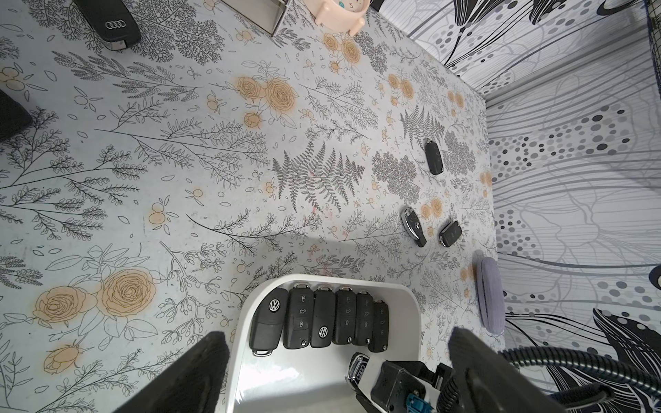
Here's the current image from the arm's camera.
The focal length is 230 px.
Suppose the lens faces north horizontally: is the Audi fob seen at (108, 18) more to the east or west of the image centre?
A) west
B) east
A
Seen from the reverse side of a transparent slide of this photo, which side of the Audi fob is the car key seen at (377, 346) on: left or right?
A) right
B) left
B
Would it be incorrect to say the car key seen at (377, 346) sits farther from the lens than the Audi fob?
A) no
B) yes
A
